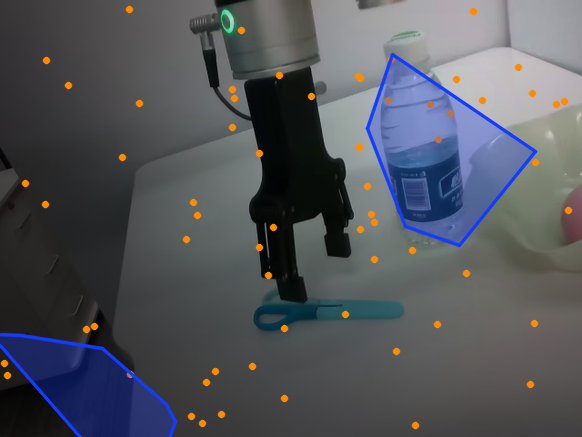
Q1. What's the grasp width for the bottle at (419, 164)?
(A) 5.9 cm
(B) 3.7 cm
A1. (A)

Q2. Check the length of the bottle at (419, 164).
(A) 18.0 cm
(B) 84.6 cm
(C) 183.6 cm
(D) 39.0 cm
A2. (A)

